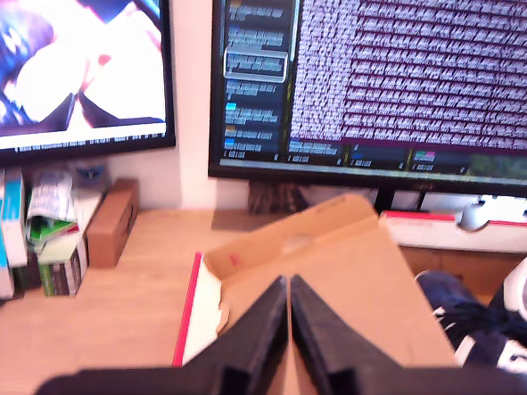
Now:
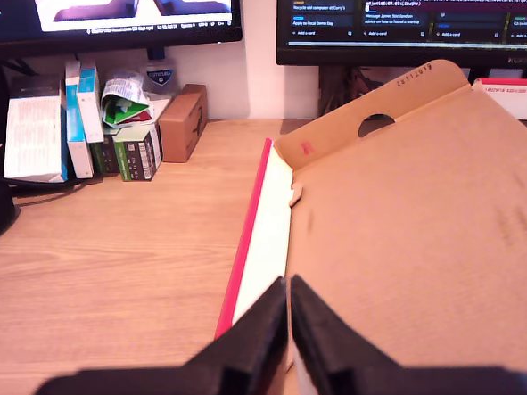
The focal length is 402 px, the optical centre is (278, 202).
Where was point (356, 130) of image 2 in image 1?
[280, 247]
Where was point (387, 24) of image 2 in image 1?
[308, 152]
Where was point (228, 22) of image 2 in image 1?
[162, 134]
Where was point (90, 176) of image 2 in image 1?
[10, 297]
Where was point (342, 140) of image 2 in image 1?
[268, 255]
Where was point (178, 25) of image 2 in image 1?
[112, 139]
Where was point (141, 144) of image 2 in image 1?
[67, 262]
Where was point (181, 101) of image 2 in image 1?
[111, 203]
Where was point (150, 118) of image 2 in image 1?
[77, 228]
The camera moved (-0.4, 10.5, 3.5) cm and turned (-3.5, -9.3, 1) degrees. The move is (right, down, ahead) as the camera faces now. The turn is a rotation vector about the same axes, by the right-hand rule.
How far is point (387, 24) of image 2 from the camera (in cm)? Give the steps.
Match in image 1: (308, 152)
Lens distortion: small
Corrected for the turn = (308, 152) rotated by (3.5, 9.3, -1) degrees = (375, 124)
Parallax in y = 124 - 24 = 100 px
Pixels from centre = 124 - 202 = -78 px
Depth = (focal length * move down - pixels from centre * move ahead) / parallax = (402 * 10.5 - (-78) * 3.5) / 100 = (4221 - (-273)) / 100 = 4494 / 100 = 44.9 cm
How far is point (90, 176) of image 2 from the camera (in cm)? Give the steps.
Match in image 1: (10, 297)
Lens distortion: small
Corrected for the turn = (10, 297) rotated by (3.5, 9.3, -1) degrees = (99, 268)
Parallax in y = 268 - 176 = 92 px
Pixels from centre = 268 - 202 = 66 px
Depth = (focal length * move down - pixels from centre * move ahead) / parallax = (402 * 10.5 - 66 * 3.5) / 92 = (4221 - 231) / 92 = 3990 / 92 = 43.4 cm
